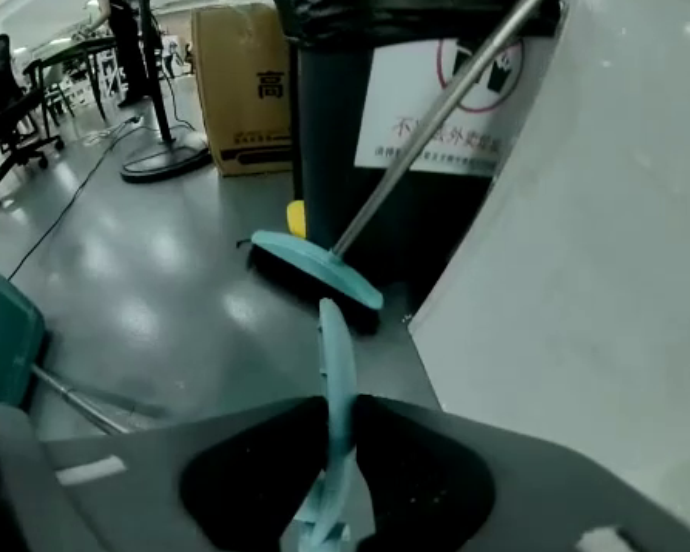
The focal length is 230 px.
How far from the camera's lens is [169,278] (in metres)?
0.42

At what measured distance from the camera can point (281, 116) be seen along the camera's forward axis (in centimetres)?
58.4

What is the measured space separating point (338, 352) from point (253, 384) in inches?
11.35

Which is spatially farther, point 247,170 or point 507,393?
point 247,170

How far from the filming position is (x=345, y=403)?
96 millimetres

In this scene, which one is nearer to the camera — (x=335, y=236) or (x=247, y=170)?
(x=335, y=236)

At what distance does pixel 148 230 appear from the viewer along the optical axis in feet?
1.62

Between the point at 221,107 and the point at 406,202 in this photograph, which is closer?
the point at 406,202

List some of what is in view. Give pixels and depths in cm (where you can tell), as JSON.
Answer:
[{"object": "teal broom", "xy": [321, 265], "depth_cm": 35.6}, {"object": "white wall panel", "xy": [652, 207]}, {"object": "teal grip", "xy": [334, 409], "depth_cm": 9.5}]

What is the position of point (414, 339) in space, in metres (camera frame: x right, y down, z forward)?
(0.124, 0.113, 0.398)

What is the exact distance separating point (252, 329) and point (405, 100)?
0.39 m

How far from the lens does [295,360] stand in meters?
0.36

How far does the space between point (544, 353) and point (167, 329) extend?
1.741 feet

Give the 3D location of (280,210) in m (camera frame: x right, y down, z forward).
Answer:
(-0.168, -0.171, 0.590)

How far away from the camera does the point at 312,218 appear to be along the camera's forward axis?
35.0 centimetres

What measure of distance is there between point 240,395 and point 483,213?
1.315 ft

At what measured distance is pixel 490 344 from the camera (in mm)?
230

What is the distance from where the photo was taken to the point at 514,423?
190 millimetres
